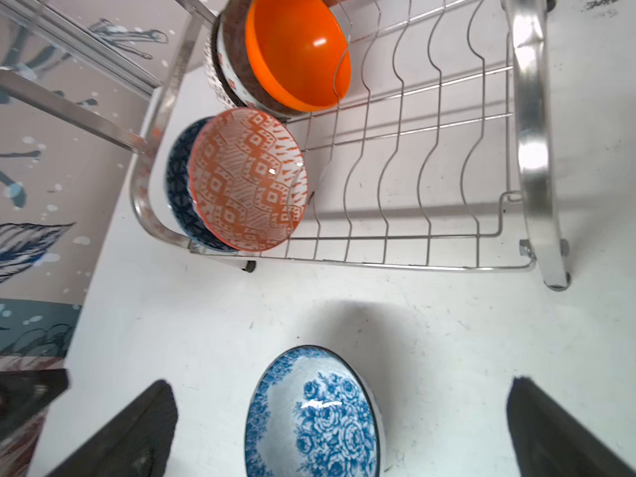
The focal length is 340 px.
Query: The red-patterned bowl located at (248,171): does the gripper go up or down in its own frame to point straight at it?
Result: down
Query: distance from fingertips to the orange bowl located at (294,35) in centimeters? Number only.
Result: 31.1
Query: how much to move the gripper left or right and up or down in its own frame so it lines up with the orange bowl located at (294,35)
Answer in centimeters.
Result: left 4.1 and up 7.6
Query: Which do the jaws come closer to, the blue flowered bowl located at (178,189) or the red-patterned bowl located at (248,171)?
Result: blue flowered bowl
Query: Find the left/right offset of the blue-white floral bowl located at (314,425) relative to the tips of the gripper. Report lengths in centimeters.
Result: left 2.1
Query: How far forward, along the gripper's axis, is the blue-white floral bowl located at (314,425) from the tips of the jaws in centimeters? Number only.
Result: 11.4
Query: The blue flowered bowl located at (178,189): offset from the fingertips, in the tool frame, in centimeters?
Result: left 12.6, down 2.4 and forward 18.2
